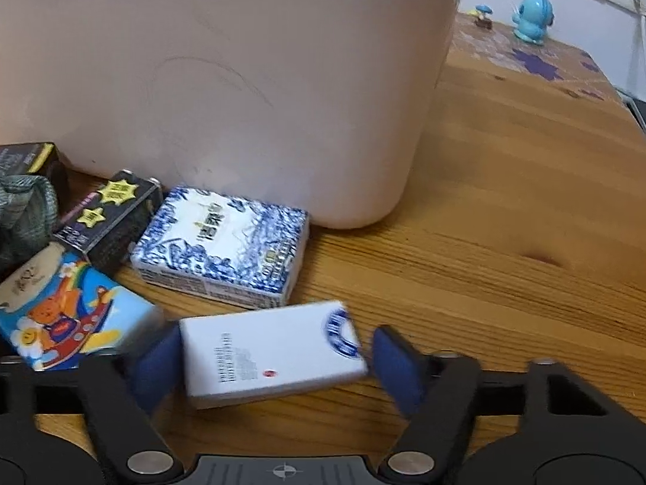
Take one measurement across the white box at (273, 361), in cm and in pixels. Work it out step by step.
Physical size ≈ 2.9 cm
Opposite edges: (266, 309), (278, 396)
Apparent size = √((278 - 266)² + (396 - 309)²) = 88 px
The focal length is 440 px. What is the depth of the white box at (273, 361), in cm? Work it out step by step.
Depth = focal length × physical size / apparent size = 440 × 2.9 / 88 = 14.5 cm
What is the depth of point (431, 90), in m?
0.161
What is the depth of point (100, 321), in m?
0.144
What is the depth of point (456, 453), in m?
0.061
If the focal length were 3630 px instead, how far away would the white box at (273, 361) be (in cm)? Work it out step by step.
Depth = focal length × physical size / apparent size = 3630 × 2.9 / 88 = 119.6 cm
